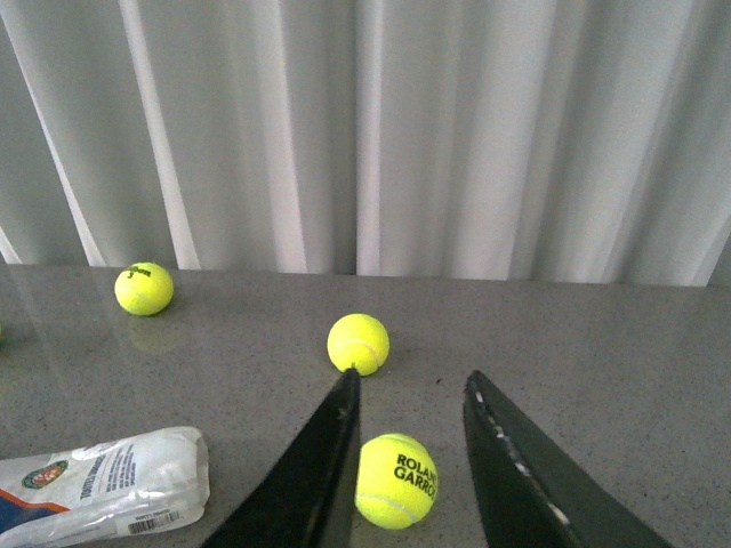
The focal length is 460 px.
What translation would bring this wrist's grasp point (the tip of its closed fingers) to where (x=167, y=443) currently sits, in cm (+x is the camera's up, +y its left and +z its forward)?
(-10.5, 16.3, 25.1)

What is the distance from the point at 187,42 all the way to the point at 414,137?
30.4 cm

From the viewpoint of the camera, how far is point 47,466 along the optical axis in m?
0.333

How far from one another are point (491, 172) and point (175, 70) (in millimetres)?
426

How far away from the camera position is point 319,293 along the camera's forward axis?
2.168 feet

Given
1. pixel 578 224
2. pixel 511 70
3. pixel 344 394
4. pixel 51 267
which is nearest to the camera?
pixel 344 394

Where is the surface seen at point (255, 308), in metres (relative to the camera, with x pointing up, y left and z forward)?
(-0.040, 0.152, 0.623)

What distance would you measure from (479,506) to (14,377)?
0.593 meters

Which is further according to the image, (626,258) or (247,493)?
(626,258)

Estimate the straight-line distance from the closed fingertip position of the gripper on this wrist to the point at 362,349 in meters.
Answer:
0.376

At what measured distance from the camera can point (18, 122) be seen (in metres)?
0.624

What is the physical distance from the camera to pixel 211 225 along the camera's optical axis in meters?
0.685

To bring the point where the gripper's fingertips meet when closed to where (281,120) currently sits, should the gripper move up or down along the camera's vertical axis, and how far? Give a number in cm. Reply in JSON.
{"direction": "up", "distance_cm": 22.8}

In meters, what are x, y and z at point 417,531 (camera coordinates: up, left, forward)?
(-0.197, -0.040, 0.353)

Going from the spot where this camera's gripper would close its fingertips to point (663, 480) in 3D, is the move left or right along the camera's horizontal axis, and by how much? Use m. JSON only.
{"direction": "right", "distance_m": 0.255}

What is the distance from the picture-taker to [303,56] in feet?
1.788

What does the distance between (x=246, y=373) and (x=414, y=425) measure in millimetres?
196

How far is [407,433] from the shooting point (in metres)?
0.440

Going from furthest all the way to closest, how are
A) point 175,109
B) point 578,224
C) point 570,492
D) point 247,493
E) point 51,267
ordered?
point 51,267 > point 578,224 > point 175,109 > point 247,493 > point 570,492

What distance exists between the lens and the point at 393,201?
63.9 cm

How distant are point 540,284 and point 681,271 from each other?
0.708 feet

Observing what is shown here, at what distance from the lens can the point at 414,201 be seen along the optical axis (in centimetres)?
65.5

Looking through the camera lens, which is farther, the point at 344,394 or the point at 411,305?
the point at 411,305

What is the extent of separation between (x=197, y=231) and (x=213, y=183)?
0.077 m

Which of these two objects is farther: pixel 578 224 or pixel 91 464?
pixel 578 224

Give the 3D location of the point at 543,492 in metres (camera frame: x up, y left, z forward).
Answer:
(-0.030, -0.025, 0.064)

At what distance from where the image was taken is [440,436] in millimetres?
437
